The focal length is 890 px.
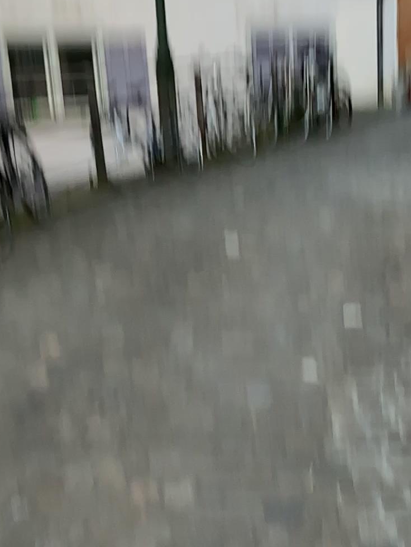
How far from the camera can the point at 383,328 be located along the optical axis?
388 cm

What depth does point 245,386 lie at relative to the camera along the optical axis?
3.33m

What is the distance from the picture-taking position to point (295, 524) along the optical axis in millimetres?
2384

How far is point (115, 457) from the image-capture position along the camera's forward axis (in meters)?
2.81

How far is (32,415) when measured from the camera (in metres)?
3.14

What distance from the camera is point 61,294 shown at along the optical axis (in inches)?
179

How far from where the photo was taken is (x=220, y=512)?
8.10 ft

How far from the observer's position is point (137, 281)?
471cm

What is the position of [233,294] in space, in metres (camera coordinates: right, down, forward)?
(0.14, 0.11, 4.45)

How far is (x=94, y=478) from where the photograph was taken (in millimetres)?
2684
